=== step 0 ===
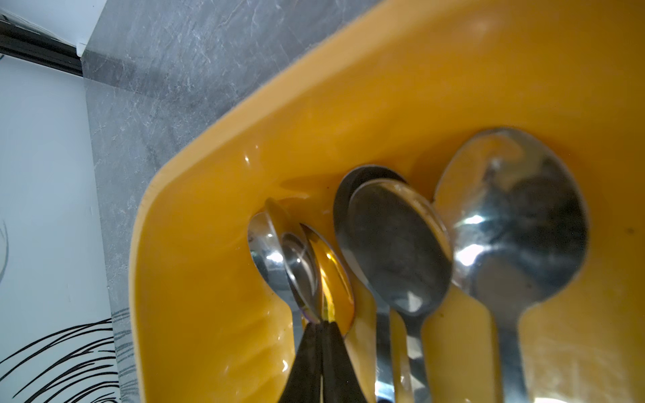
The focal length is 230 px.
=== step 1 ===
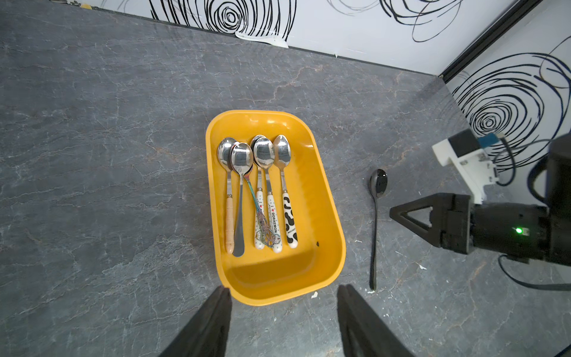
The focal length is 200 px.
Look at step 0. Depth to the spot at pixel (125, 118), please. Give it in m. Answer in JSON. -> {"result_m": 0.258}
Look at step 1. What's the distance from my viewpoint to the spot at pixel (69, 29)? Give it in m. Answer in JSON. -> {"result_m": 0.347}
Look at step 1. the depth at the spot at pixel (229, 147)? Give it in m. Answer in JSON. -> {"result_m": 0.324}
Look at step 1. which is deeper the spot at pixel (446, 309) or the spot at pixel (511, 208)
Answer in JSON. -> {"result": "spot at pixel (446, 309)"}
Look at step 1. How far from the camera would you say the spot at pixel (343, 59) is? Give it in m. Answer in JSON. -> {"result_m": 0.563}
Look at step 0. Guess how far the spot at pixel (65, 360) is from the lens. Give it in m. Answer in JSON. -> {"result_m": 0.332}
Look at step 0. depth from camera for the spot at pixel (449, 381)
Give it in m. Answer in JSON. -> {"result_m": 0.085}
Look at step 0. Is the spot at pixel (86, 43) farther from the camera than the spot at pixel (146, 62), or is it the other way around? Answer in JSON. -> {"result": "spot at pixel (86, 43)"}
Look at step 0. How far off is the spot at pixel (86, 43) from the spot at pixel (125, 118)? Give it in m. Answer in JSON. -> {"result_m": 0.232}
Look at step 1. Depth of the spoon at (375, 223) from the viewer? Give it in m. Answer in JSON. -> {"result_m": 0.376}
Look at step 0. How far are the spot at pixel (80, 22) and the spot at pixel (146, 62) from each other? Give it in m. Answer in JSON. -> {"result_m": 0.250}
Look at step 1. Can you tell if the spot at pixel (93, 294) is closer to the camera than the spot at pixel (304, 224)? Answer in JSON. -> {"result": true}
